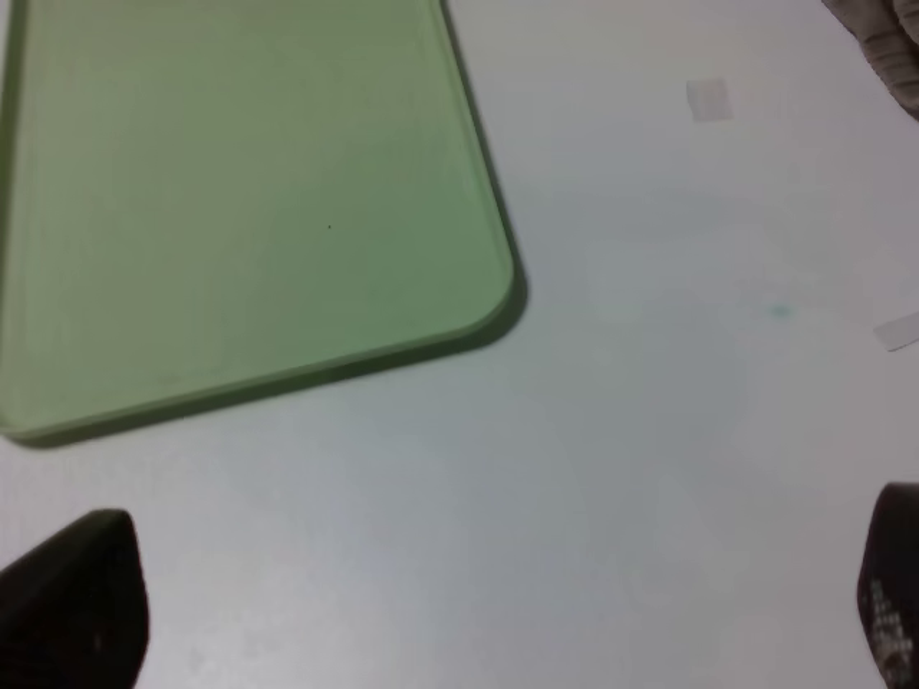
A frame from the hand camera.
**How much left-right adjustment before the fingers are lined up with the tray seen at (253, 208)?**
left by 11.1 cm

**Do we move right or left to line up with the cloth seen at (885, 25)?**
right

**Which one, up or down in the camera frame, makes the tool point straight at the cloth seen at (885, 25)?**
up

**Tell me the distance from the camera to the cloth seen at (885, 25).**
44.1 cm

